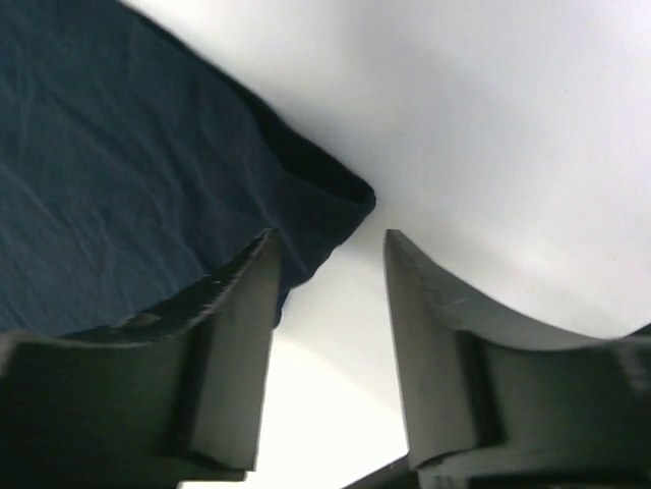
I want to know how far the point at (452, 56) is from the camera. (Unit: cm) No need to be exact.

12 cm.

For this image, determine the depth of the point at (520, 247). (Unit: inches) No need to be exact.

6 in.

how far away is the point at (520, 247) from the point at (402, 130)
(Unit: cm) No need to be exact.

6 cm.

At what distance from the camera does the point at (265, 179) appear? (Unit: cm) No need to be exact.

16 cm.

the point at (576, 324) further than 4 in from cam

Yep.

